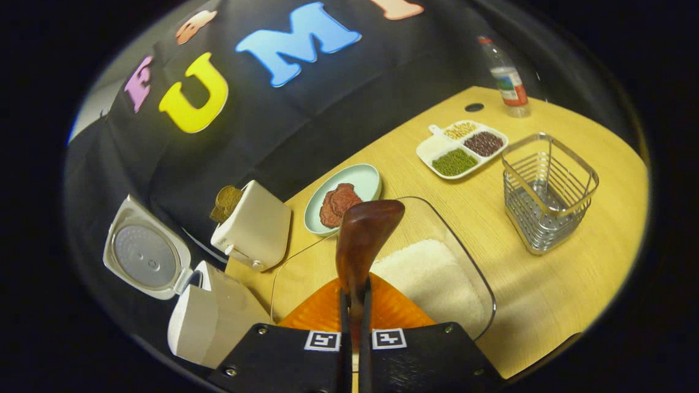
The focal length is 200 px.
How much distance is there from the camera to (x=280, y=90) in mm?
492

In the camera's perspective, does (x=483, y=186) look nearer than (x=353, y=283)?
No

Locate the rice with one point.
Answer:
(429, 280)

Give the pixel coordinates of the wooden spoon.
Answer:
(362, 240)

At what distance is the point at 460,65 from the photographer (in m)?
0.431

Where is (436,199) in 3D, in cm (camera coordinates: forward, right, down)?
(28.8, 13.7, 0.6)

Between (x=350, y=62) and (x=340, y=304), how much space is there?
2.052 ft

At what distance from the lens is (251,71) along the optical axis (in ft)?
1.447

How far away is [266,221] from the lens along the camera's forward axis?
42.3 cm

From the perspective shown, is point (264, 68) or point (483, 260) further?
point (264, 68)

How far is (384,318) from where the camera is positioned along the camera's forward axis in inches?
3.28

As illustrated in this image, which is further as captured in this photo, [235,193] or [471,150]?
[235,193]

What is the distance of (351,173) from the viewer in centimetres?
47.1

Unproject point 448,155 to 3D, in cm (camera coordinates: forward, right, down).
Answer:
(31.7, 17.9, -8.4)

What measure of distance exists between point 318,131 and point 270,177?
0.825 feet

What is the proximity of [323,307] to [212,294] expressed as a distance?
239mm

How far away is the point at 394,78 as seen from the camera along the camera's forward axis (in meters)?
0.478

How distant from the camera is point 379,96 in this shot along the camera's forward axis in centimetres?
51.3

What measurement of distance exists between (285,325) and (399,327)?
0.185ft
